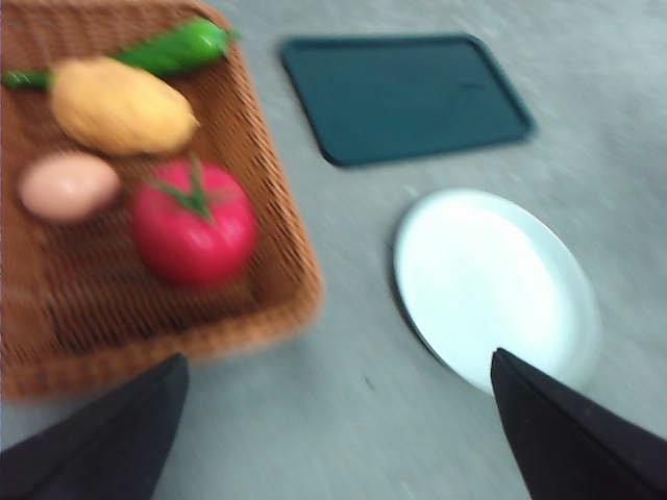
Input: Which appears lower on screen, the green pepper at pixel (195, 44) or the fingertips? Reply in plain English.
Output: In the image, the fingertips appear lower than the green pepper at pixel (195, 44).
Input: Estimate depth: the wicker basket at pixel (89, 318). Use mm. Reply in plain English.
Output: It's 310 mm away.
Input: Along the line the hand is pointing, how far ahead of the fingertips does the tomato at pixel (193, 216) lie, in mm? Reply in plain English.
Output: Around 169 mm to go.
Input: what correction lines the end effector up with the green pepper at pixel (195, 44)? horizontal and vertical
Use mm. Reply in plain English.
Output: Move 113 mm left and 92 mm up.
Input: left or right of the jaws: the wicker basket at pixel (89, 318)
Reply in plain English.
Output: The answer is left.
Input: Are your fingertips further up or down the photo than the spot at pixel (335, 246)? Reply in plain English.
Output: In the photo, the fingertips appear further down.
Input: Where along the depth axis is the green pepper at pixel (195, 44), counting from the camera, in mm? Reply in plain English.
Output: Somewhere near 365 mm.
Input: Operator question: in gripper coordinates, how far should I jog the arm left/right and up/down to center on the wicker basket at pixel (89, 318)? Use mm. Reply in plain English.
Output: Shift 165 mm left and 79 mm down.
